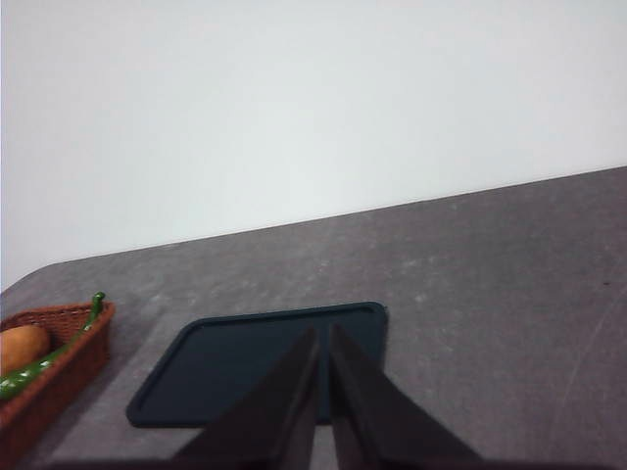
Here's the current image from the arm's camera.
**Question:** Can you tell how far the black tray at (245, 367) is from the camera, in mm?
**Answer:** Looks like 477 mm.

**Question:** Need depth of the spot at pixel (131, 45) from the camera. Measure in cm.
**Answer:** Close to 72.5 cm.

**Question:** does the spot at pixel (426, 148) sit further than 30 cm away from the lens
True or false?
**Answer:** True

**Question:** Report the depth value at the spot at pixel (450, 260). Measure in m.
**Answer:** It's about 0.562 m away.

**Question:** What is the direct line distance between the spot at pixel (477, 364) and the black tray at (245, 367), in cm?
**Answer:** Straight line: 23.7 cm.

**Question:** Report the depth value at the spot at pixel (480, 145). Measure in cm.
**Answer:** Its depth is about 68.8 cm.

